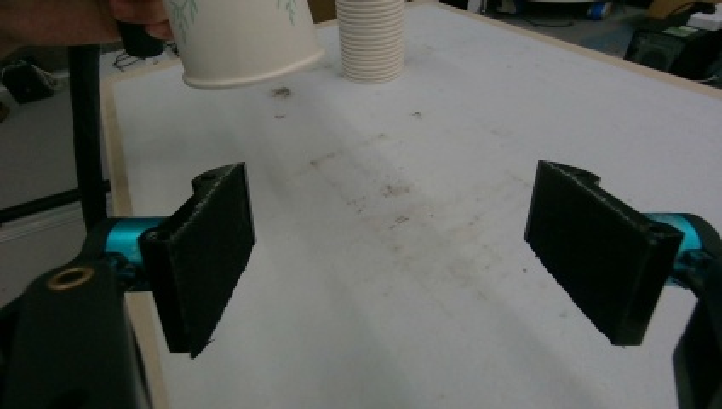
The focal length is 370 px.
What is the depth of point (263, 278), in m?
0.22
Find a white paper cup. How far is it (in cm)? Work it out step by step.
Location: (247, 40)
Edges: (177, 44), (317, 44)
Size in the image = 317 − 177 = 140 px
Actual size ≈ 6.0 cm
Distance = focal length × actual size ÷ size in the image = 370 × 6.0 ÷ 140 = 15.9 cm
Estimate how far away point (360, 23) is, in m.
0.37
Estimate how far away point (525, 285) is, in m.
0.21
